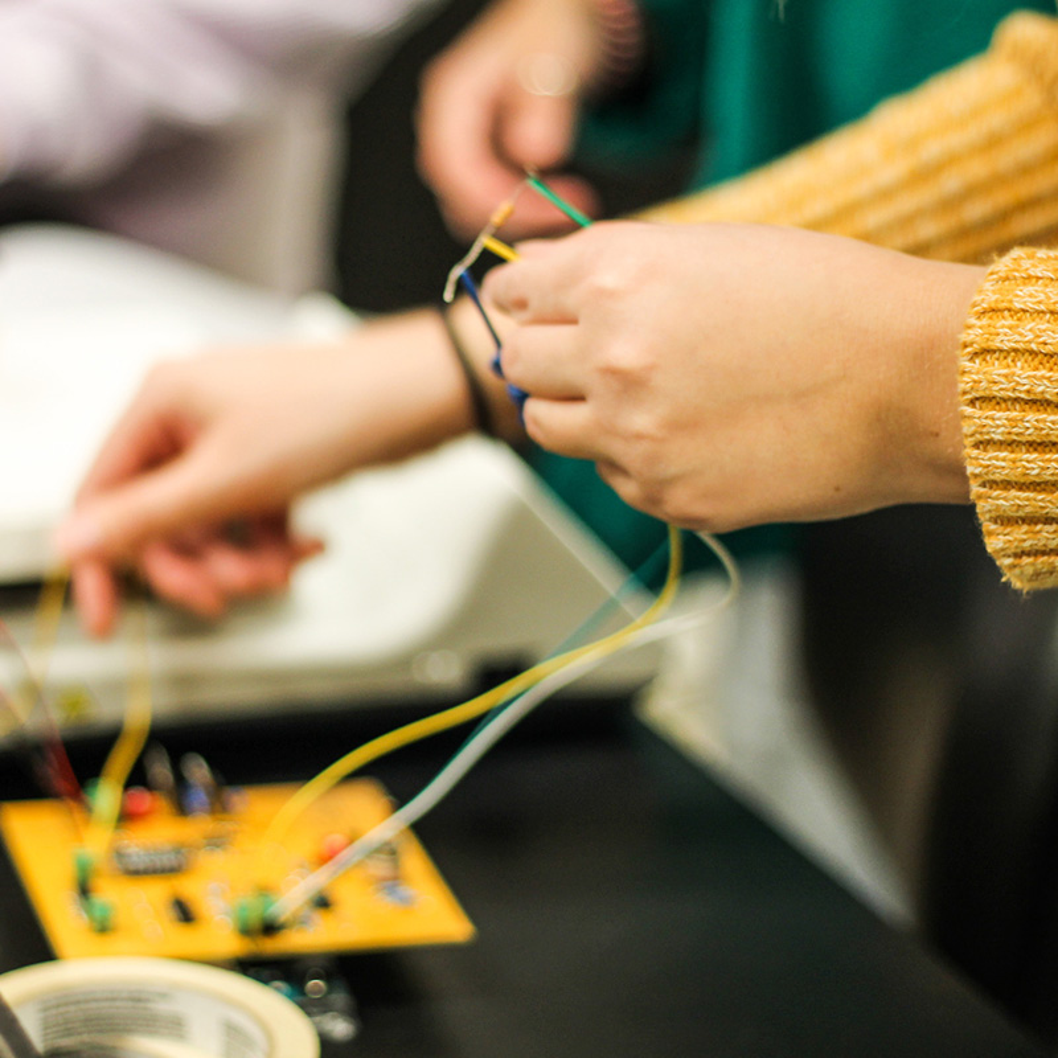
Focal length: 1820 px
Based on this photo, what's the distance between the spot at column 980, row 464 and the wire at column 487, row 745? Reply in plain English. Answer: A string stretched from the spot at column 980, row 464 to the wire at column 487, row 745 would measure 19.3 cm.
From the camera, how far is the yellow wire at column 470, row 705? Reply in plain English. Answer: From the lens, the yellow wire at column 470, row 705 is about 54.4 cm away.
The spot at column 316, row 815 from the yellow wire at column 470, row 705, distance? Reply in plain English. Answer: The actual distance between the spot at column 316, row 815 and the yellow wire at column 470, row 705 is close to 6.3 cm.
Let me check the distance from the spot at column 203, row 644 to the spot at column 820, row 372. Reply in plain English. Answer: Taking depth into account, the spot at column 203, row 644 and the spot at column 820, row 372 are 22.5 cm apart.
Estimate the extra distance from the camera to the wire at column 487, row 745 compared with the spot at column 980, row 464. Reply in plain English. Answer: The additional distance from the camera to the wire at column 487, row 745, beyond the spot at column 980, row 464, is 13.9 cm.
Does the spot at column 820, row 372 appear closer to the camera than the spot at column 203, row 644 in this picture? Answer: yes
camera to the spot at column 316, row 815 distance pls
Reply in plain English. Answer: In this image, the depth of the spot at column 316, row 815 is roughly 50.6 cm.
